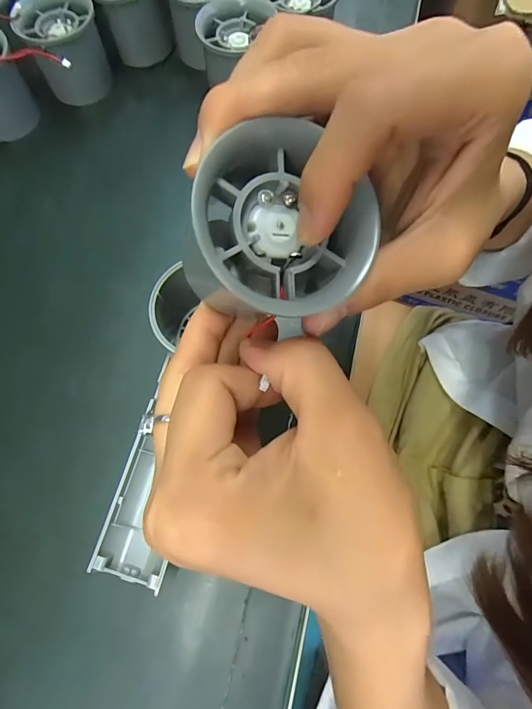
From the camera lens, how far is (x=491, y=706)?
0.821ft

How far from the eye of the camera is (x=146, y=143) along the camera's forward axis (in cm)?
28.9

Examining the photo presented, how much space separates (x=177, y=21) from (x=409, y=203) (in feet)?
0.904

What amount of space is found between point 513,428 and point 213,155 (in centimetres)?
31.4

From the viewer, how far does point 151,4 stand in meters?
0.274

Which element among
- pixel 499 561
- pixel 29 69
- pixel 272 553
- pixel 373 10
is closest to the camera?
pixel 272 553

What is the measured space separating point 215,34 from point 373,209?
236mm

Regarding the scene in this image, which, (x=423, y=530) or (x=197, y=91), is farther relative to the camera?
(x=423, y=530)

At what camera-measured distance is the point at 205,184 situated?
10.4 cm

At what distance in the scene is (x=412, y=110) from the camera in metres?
0.095

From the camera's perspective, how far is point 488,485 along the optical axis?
32.4 cm

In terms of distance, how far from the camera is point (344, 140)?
0.098m

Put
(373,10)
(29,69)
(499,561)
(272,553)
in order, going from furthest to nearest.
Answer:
(373,10) → (29,69) → (499,561) → (272,553)

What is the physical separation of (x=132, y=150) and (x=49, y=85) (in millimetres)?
80

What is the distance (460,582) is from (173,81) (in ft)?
1.442

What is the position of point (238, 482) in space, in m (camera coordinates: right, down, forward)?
(-0.007, 0.031, 0.100)

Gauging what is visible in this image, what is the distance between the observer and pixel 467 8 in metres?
0.346

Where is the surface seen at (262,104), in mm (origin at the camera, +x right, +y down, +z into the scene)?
(-1, -67, 104)

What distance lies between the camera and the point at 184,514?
0.313 ft

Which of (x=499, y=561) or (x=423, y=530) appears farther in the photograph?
(x=423, y=530)

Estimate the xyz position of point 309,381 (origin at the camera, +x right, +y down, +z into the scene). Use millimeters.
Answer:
(12, 8, 115)

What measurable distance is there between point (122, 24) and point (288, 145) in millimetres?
268

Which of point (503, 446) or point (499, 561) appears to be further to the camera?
point (503, 446)
